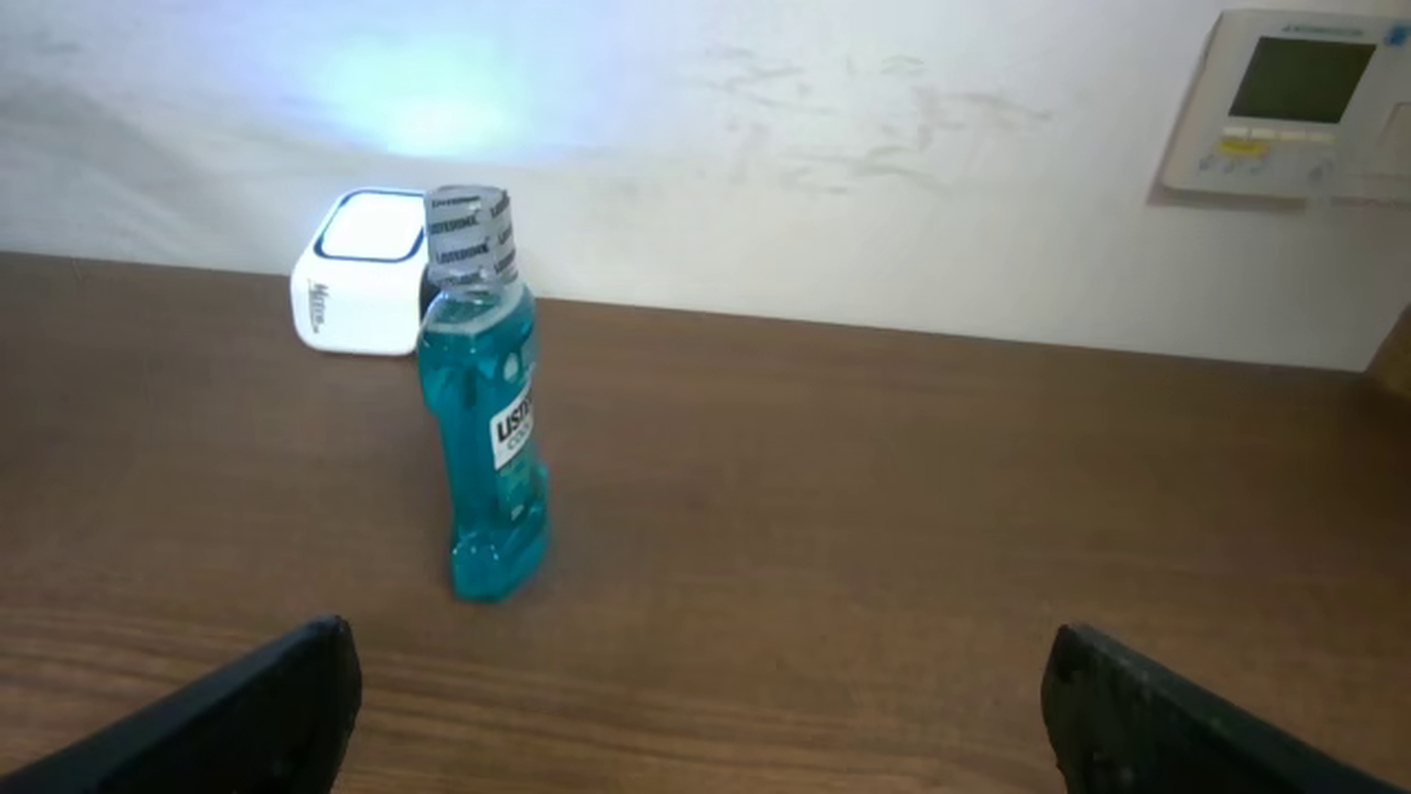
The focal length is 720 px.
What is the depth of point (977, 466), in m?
0.45
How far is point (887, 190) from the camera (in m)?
0.58
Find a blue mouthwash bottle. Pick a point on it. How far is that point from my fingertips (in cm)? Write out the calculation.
Where the fingertips would meet: pixel (697, 657), depth ≈ 9.5 cm
Blue mouthwash bottle: pixel (477, 345), depth ≈ 26.5 cm
Ahead = object depth - fingertip depth = 26.5 - 9.5 = 17.0 cm
Right of the fingertips ≈ -8.2 cm
Down from the fingertips ≈ -5.3 cm
Distance = √(ahead² + right² + down²) = √(17.0² + (-8.2)² + (-5.3)²) = 19.6 cm
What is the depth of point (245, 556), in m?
0.34
